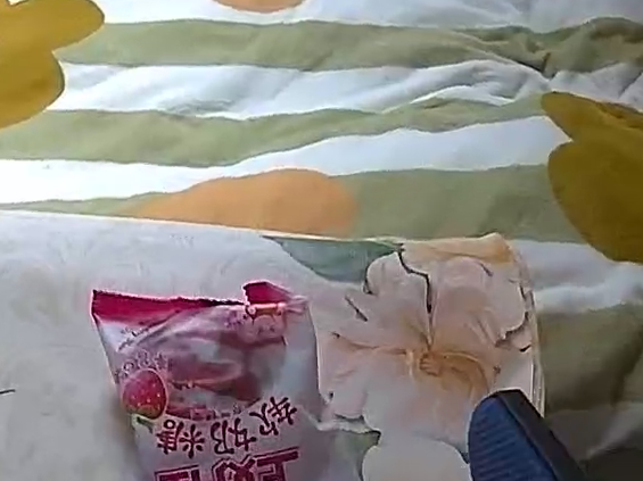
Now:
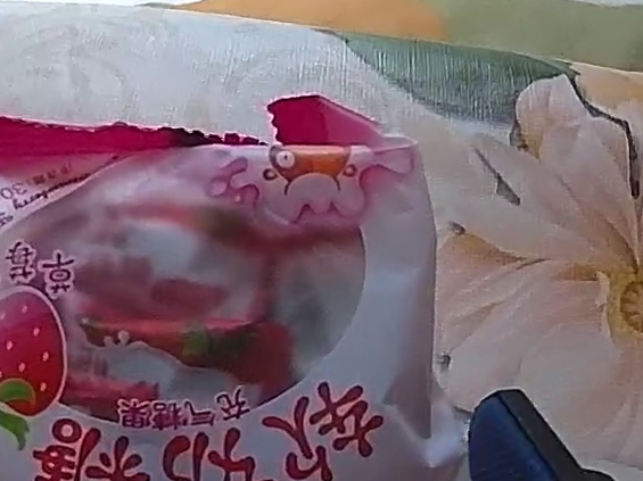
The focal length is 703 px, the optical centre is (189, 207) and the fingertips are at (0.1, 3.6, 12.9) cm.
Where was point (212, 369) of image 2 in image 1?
[227, 395]
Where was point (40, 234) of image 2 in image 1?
[149, 347]
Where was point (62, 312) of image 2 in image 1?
[163, 377]
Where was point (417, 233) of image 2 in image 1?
[307, 337]
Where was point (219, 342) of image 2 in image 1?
[229, 385]
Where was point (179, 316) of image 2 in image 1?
[212, 376]
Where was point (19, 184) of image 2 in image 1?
[133, 325]
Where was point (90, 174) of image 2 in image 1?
[166, 320]
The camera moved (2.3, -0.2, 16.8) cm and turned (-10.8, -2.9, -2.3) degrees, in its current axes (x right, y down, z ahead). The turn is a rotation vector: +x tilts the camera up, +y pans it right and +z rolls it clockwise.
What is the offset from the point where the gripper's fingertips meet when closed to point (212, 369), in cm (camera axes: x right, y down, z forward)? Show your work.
Same point in image 1: (227, 395)
Lens distortion: too large to triangulate
Estimated depth ≈ 11.0 cm
Right of the camera = (x - centre x) · depth / focal length = (212 - 189) · 11.0 / 703 = 0.4 cm
Down from the camera = (y - centre y) · depth / focal length = (369 - 207) · 11.0 / 703 = 2.5 cm
Offset = (right, down, depth) - fingertips = (0.4, 2.5, 11.0) - (0.1, 3.6, 12.9) = (0.3, -1.1, -1.9) cm
Between the fingers? maybe
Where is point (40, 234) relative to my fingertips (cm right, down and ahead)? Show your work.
Same point in image 1: (149, 347)
Lens distortion: small
Corrected for the turn = (149, 347) rotated by (10.8, 2.9, 2.3) degrees = (182, 212)
Parallax in x = 182 - 40 = 142 px
Pixels from centre = 182 - 189 = -7 px
Depth = (focal length · move right - pixels from centre · move ahead) / parallax = (703 · 2.3 - (-7) · 16.8) / 142 = (1616.9 - (-117.6)) / 142 = 1734.5 / 142 = 12.2 cm
Right of the camera = (x - centre x) · depth / focal length = (40 - 189) · 12.2 / 703 = -2.6 cm
Down from the camera = (y - centre y) · depth / focal length = (234 - 207) · 12.2 / 703 = 0.5 cm
Offset = (right, down, depth) - fingertips = (-2.6, 0.5, 12.2) - (0.1, 3.6, 12.9) = (-2.7, -3.1, -0.7) cm
Between the fingers? no
